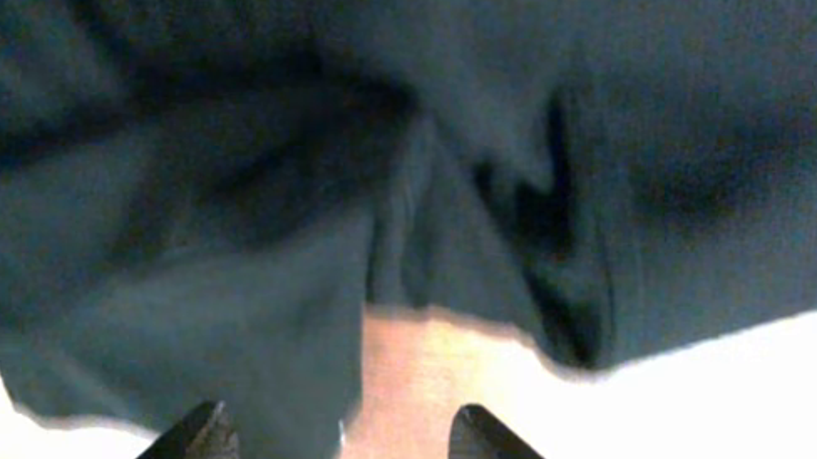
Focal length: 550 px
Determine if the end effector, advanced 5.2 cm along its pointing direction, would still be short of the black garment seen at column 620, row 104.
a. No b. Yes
b.
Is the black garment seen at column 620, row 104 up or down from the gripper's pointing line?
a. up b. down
a.
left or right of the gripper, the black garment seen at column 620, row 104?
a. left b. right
b.
